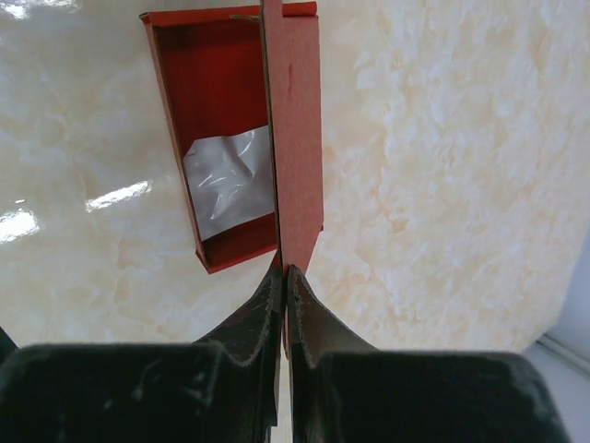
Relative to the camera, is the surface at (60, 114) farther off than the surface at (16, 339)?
no
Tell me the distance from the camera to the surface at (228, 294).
It's about 10 inches away.
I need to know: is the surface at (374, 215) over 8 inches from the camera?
yes
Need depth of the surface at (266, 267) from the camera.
Estimated at 10 inches.
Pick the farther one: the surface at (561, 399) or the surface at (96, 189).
The surface at (561, 399) lies farther out.
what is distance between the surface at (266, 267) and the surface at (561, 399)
Just about 27 inches.
